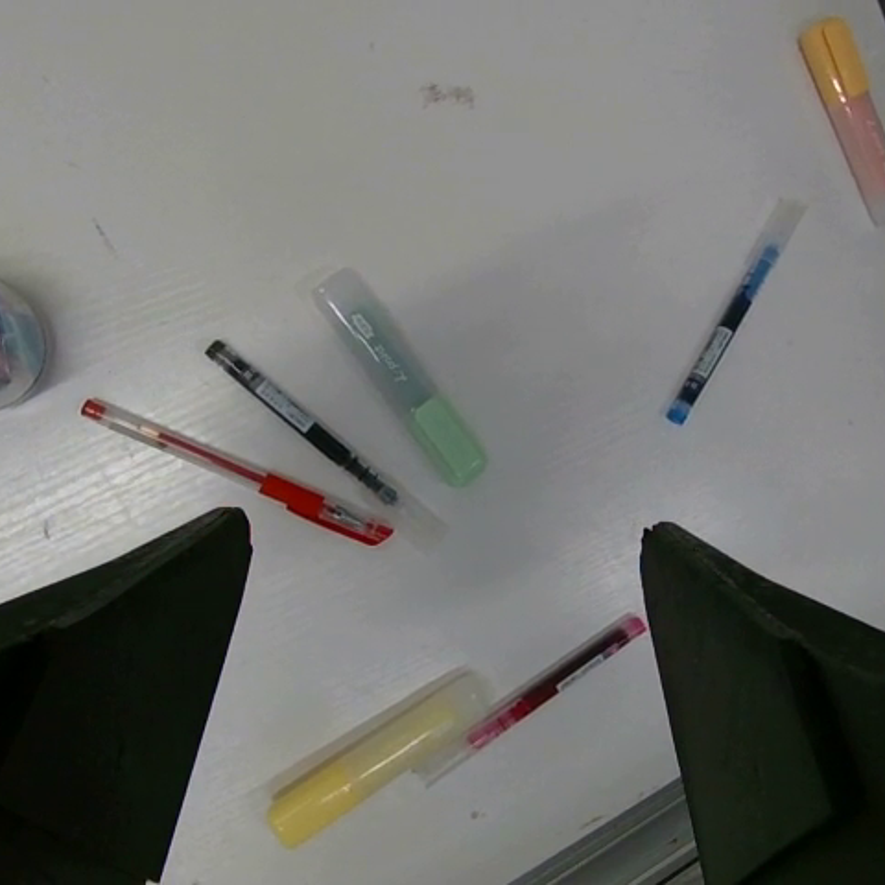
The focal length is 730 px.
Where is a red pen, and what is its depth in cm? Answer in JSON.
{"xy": [305, 502], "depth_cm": 34.1}
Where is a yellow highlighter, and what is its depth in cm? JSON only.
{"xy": [319, 797], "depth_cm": 34.3}
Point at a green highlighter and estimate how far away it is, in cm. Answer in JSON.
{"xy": [345, 299], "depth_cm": 33.7}
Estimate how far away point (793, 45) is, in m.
0.399
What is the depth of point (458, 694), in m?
0.370
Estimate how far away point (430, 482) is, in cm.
36.2
